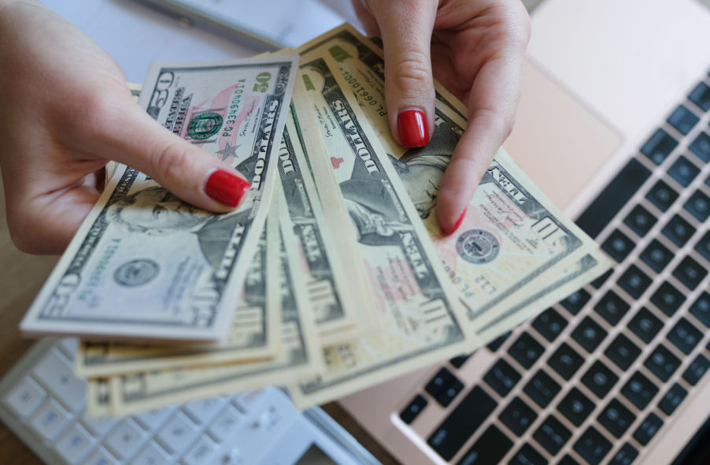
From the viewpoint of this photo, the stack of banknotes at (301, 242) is 26 centimeters away.
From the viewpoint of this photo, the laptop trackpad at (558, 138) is 35 centimeters away.
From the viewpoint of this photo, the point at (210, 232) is 25 centimeters away.
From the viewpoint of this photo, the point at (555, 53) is 36 centimeters away.
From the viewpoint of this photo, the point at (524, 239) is 28 centimeters away.
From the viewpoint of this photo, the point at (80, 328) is 22 centimeters away.
